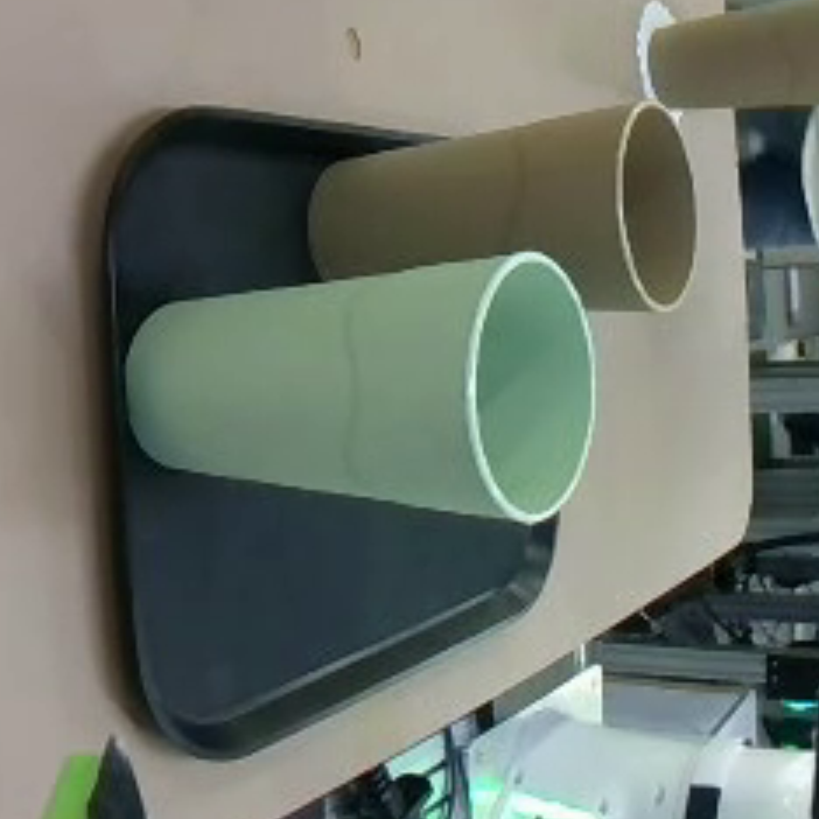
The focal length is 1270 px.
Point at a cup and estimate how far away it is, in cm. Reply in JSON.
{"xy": [428, 390], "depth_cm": 37.8}
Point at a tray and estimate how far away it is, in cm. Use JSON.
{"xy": [274, 603], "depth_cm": 53.0}
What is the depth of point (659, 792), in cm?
93.1
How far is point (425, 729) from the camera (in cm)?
62.7
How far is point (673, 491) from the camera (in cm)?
93.2
